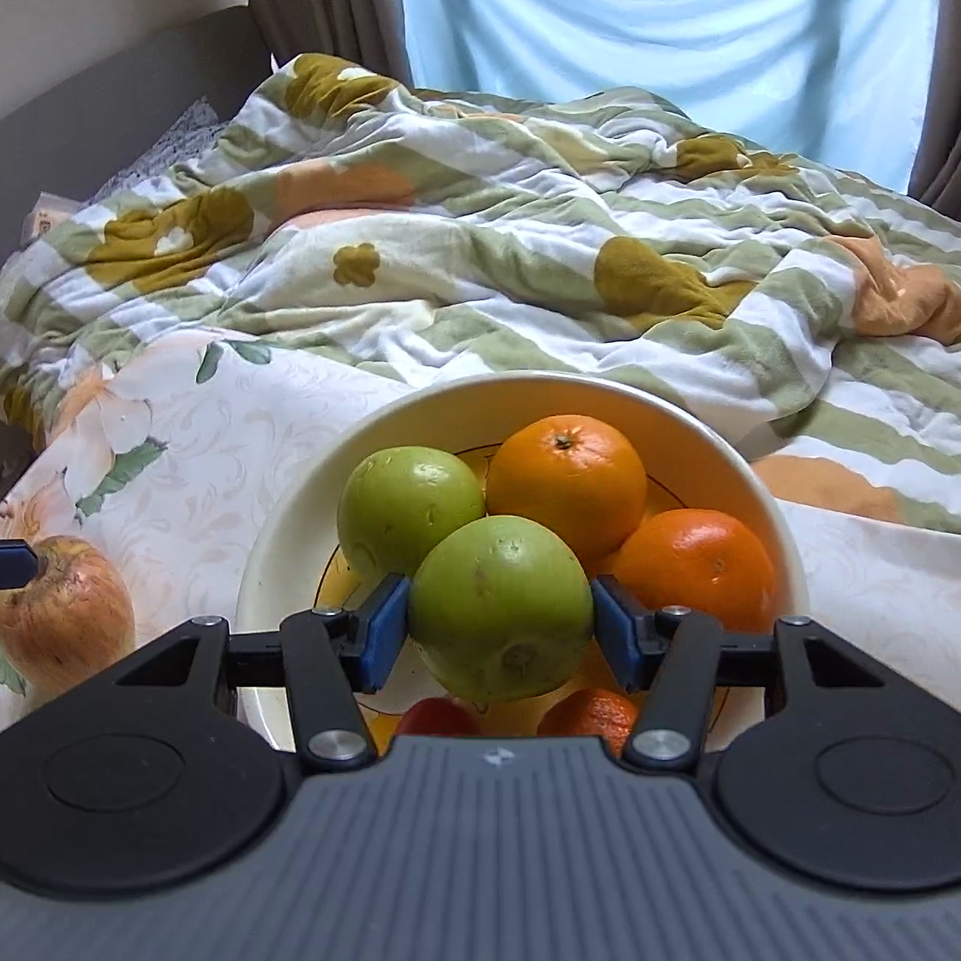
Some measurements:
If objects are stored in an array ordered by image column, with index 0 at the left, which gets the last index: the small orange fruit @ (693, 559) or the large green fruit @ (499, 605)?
the small orange fruit

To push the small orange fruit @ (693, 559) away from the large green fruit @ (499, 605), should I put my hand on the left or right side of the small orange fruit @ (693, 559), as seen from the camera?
left

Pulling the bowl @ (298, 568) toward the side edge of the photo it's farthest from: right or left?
right

